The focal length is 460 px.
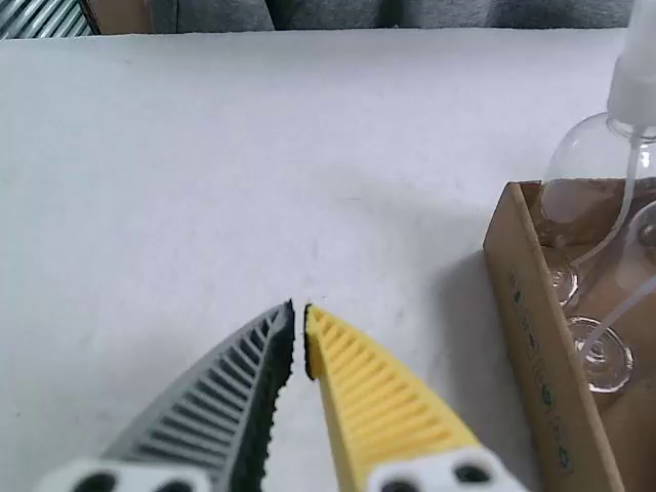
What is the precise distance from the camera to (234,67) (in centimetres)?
37.4

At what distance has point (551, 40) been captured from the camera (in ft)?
1.194

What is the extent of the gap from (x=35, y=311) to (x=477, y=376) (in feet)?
0.742

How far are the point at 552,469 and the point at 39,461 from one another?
21.0 cm

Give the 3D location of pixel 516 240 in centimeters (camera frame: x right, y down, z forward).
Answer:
(8.2, -0.3, 20.5)

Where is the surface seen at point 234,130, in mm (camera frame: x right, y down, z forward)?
(-68, -81, 325)

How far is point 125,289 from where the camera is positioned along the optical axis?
0.818 ft

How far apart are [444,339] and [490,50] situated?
25.4cm

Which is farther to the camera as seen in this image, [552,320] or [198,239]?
[198,239]

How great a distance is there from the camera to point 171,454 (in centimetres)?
7.9

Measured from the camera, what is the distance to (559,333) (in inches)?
6.59

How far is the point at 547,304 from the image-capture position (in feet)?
0.577

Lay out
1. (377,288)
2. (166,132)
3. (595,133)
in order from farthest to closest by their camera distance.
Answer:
(166,132), (377,288), (595,133)

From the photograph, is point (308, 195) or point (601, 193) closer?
point (601, 193)

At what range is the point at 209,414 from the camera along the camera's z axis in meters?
0.089

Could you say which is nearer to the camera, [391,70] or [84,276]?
[84,276]

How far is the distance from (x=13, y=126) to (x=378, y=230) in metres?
0.294

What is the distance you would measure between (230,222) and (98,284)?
7.8 cm

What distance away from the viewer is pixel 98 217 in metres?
0.284

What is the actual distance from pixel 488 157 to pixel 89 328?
24.7cm

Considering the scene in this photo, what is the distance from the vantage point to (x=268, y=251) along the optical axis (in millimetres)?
257

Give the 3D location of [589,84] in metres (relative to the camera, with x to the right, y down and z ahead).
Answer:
(0.183, -0.114, 0.326)

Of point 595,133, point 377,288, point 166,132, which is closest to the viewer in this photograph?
point 595,133
